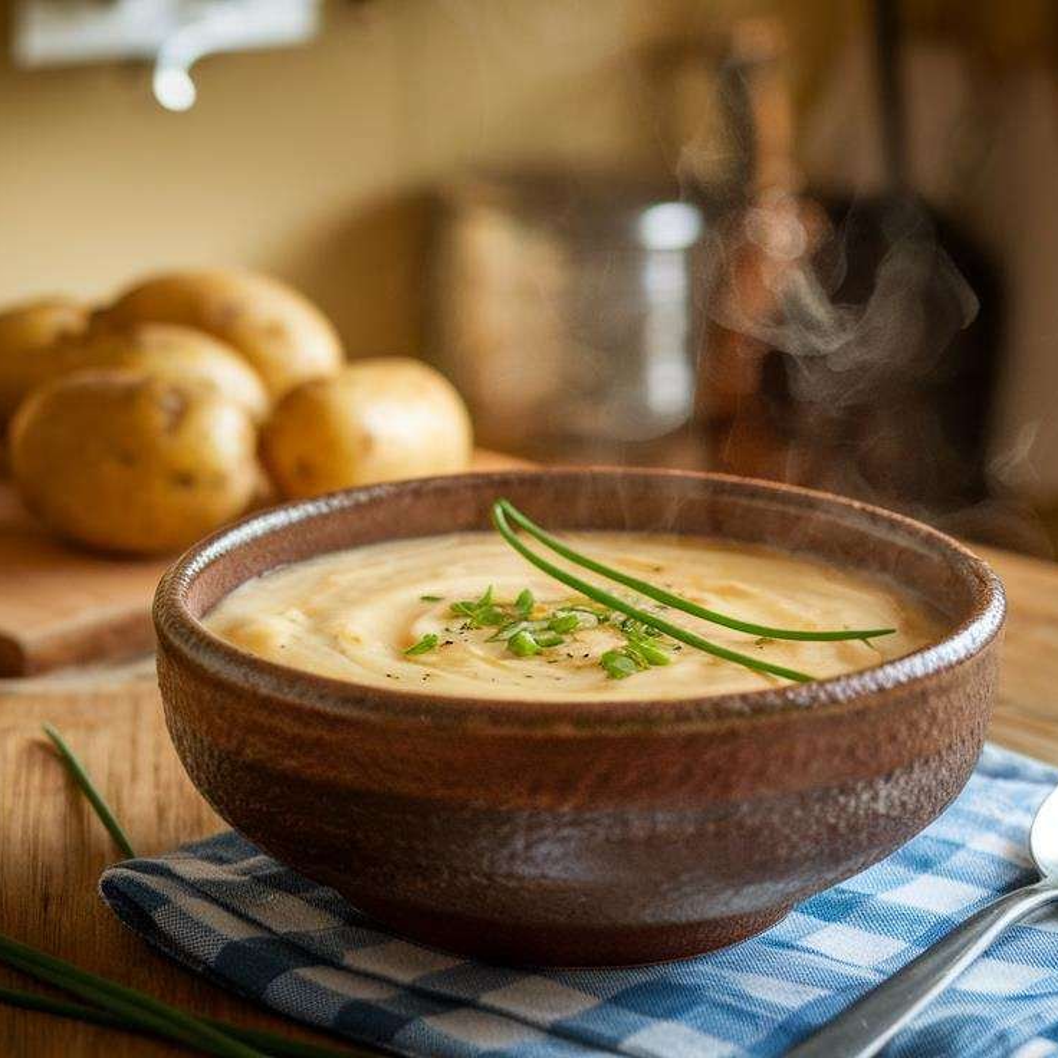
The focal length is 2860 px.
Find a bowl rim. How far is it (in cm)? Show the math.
Pixel: (559, 715)
Edges: (160, 624), (998, 633)
Apparent span = √((998 - 160)² + (633 - 624)²) = 838 px
Actual span ≈ 14.9 cm
Distance = focal length · actual span / apparent span = 2860 · 14.9 / 838 = 50.9 cm
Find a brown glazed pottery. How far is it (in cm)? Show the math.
Pixel: (584, 769)
Edges: (177, 739), (985, 732)
Apparent span = √((985 - 177)² + (739 - 732)²) = 808 px
Actual span ≈ 14.4 cm
Distance = focal length · actual span / apparent span = 2860 · 14.4 / 808 = 51.0 cm
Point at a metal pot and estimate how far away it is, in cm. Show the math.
Pixel: (569, 309)
Edges: (509, 174), (626, 446)
Apparent span = √((626 - 509)² + (446 - 174)²) = 296 px
Actual span ≈ 13.8 cm
Distance = focal length · actual span / apparent span = 2860 · 13.8 / 296 = 133.3 cm
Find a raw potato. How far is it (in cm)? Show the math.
Pixel: (132, 459)
Edges: (9, 449), (256, 469)
Apparent span = √((256 - 9)² + (469 - 449)²) = 248 px
Actual span ≈ 7.0 cm
Distance = focal length · actual span / apparent span = 2860 · 7.0 / 248 = 80.7 cm
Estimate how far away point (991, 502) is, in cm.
150.6
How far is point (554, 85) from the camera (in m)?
1.498
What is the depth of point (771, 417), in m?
1.463
